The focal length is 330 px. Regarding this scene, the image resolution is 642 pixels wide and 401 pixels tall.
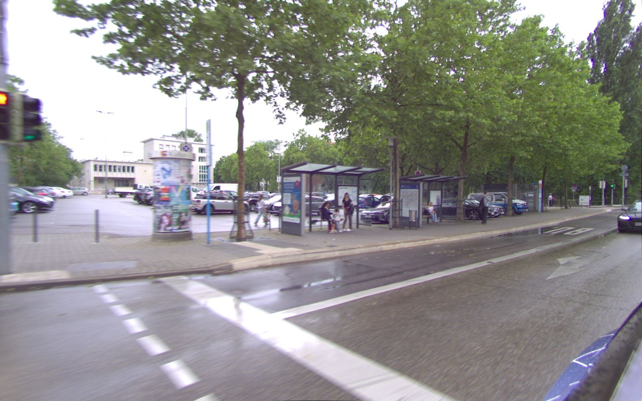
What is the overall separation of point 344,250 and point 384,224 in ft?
31.5

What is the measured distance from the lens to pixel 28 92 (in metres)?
5.98

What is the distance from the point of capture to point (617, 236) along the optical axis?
1372 centimetres

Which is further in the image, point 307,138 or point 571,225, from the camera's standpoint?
point 307,138

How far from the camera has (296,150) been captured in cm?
7348

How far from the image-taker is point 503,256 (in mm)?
8885

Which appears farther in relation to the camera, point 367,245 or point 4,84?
point 367,245

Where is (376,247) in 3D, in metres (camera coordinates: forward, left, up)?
(10.14, -1.82, -1.49)

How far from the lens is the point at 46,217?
1705 cm

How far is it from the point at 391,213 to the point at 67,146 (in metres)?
65.7

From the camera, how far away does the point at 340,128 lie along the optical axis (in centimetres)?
1611

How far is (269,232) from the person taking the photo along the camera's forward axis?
13.6m

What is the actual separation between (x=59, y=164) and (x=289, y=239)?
5531cm

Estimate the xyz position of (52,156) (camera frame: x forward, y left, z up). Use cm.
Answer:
(4940, 3929, 582)

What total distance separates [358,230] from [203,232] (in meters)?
6.72

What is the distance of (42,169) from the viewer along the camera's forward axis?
5019 centimetres

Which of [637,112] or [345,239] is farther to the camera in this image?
[637,112]

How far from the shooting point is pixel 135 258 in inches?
296

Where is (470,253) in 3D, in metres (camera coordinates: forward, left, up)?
(9.28, -4.30, -1.54)

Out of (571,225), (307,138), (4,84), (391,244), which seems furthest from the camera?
(307,138)

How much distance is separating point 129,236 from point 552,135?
28.5 meters

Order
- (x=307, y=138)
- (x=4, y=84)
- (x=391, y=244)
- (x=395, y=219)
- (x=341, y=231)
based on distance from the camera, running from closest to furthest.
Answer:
1. (x=4, y=84)
2. (x=391, y=244)
3. (x=341, y=231)
4. (x=395, y=219)
5. (x=307, y=138)

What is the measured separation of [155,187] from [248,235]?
3.44 m
